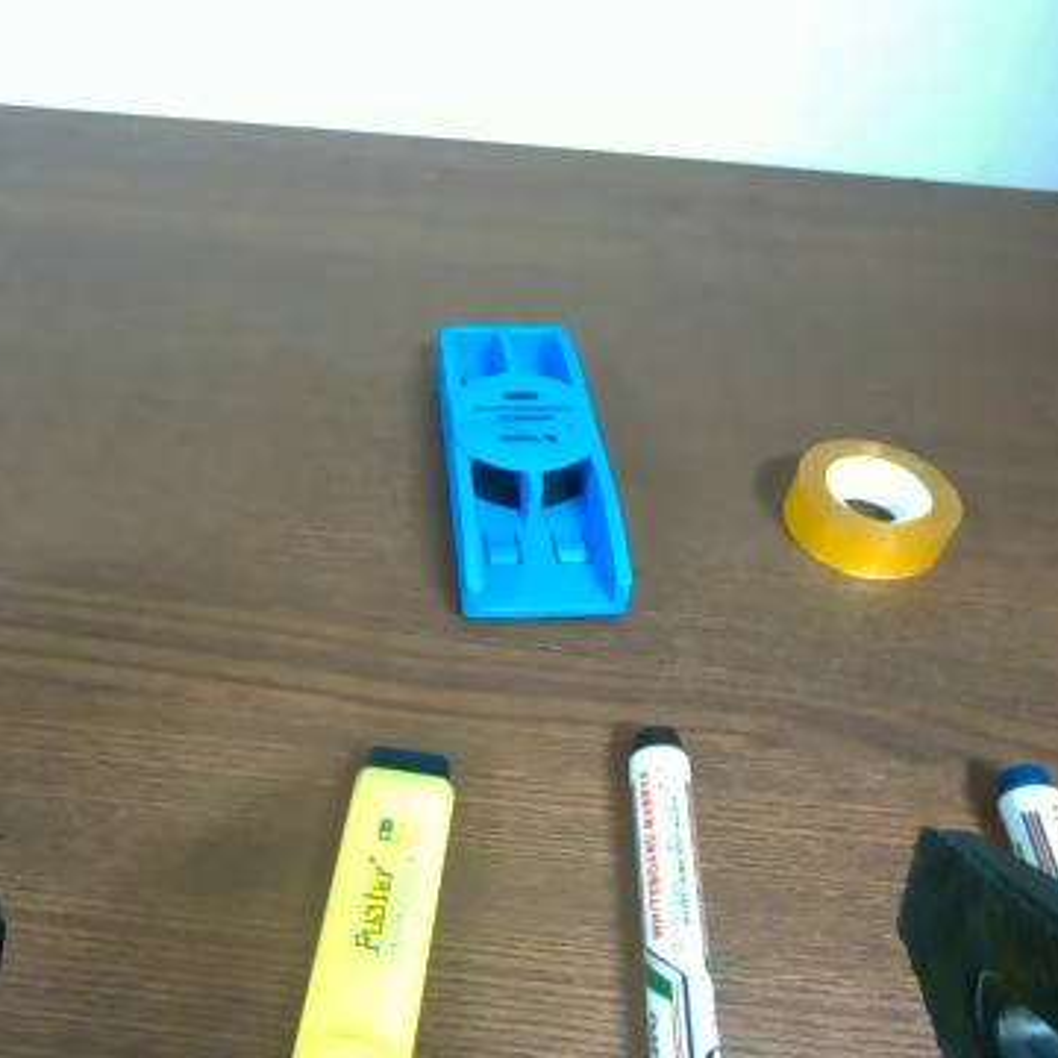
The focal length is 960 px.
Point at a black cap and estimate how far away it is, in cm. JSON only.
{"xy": [656, 739], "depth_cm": 26.1}
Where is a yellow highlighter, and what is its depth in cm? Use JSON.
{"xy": [380, 924], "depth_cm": 22.0}
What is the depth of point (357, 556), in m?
0.323
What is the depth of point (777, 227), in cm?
52.2
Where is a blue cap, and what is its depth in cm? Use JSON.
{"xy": [1027, 780], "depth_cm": 25.6}
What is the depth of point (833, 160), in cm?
58.4
